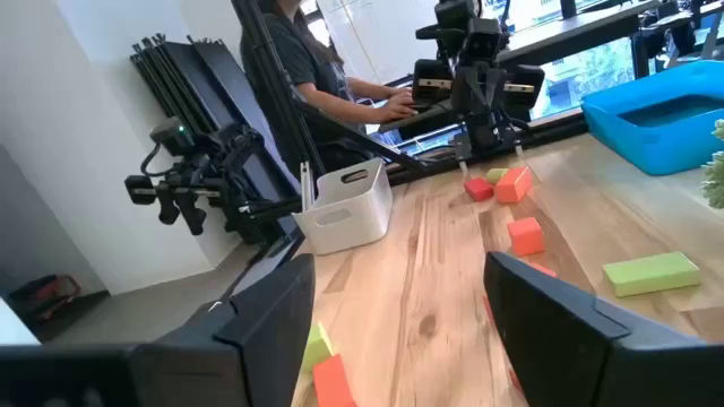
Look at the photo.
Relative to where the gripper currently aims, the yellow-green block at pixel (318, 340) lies 6 cm left and 19 cm down.
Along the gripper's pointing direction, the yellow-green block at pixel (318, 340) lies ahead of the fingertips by 19 cm.
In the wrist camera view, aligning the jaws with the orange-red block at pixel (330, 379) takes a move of 4 cm left and 20 cm down.
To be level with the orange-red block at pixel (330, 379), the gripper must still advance 15 cm.
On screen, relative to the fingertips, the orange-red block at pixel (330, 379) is lower.
